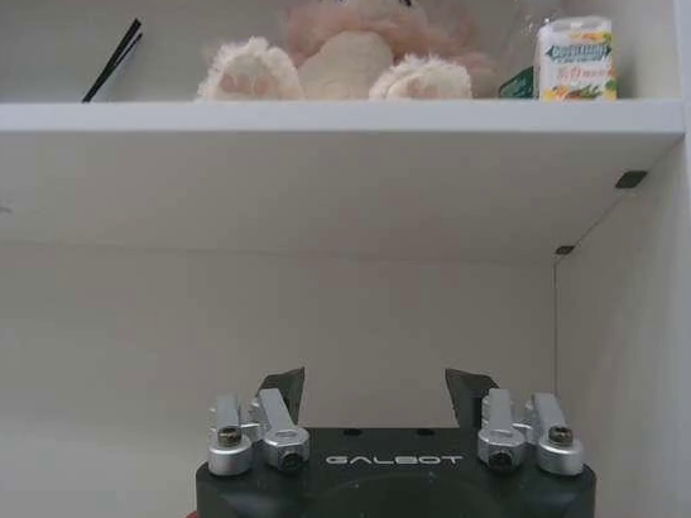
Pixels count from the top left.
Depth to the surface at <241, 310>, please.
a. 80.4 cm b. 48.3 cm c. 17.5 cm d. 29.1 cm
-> b
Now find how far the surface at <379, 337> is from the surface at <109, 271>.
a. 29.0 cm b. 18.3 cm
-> a
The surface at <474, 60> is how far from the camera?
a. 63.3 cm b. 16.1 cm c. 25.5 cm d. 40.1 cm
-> d
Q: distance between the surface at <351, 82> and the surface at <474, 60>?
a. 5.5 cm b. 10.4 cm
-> b
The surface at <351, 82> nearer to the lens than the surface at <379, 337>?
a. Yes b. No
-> a
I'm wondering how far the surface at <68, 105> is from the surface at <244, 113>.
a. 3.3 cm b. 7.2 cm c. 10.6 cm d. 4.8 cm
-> c
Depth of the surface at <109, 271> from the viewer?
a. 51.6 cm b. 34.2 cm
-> a
